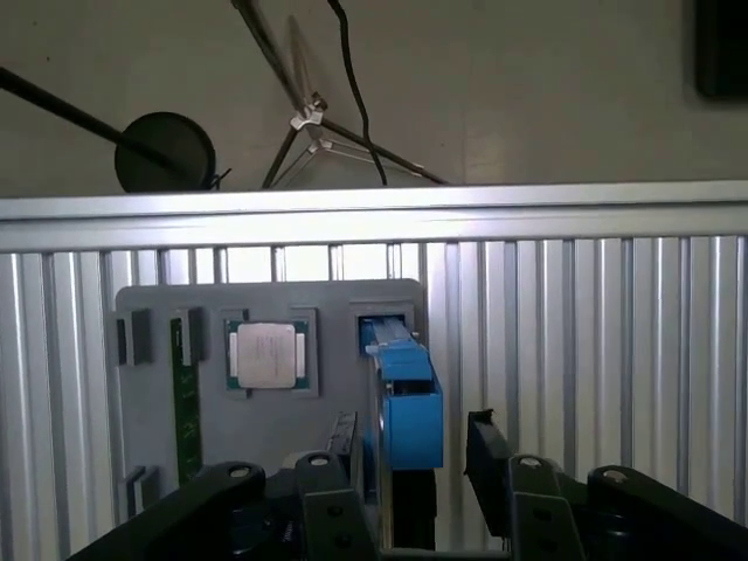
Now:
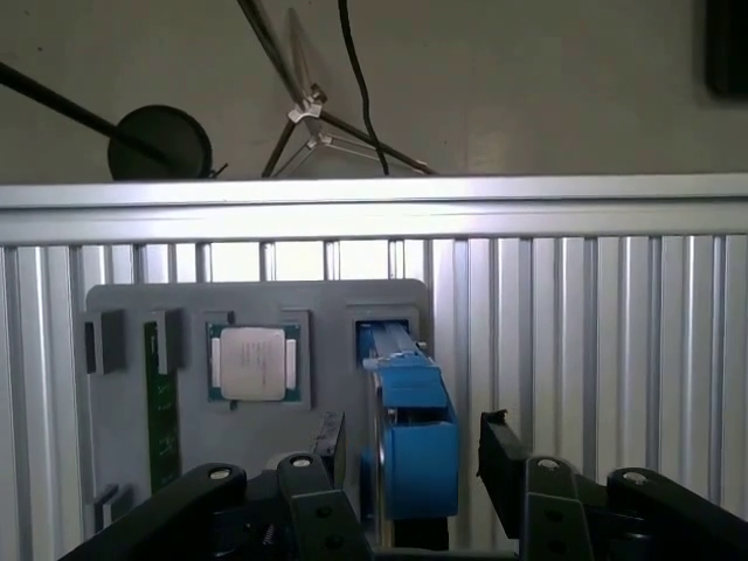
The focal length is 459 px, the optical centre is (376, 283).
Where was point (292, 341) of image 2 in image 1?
[301, 335]
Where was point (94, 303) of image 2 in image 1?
[122, 303]
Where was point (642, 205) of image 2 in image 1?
[615, 210]
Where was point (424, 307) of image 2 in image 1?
[419, 304]
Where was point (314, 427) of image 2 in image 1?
[322, 412]
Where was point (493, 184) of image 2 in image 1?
[481, 192]
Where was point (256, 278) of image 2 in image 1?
[268, 279]
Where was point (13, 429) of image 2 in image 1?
[50, 417]
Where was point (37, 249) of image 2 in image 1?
[71, 255]
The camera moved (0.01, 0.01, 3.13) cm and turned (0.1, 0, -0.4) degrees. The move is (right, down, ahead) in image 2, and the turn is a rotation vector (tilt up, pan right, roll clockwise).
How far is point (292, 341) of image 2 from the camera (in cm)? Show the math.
In image 1: (301, 335)
Lens distortion: small
Without the rotation = (301, 335) rotated by (-0.1, 0, 0.4) degrees = (301, 335)
Disparity in x = 301 - 292 = 9 px, too small to triangulate
Depth by eye: about 26.1 cm
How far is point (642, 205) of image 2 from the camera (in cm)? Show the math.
In image 1: (615, 210)
Lens distortion: small
Without the rotation = (615, 210) rotated by (-0.1, 0, 0.4) degrees = (615, 212)
Disparity in x = 615 - 642 = -27 px
Pixels from centre = 615 - 376 = 239 px
Depth = (focal length * move right - pixels from centre * move ahead) / disparity = (459 * 0.01 - 239 * 3.13) / (-27) = (4.59 - 748.07) / (-27) = -743.48 / (-27) = 27.5 cm
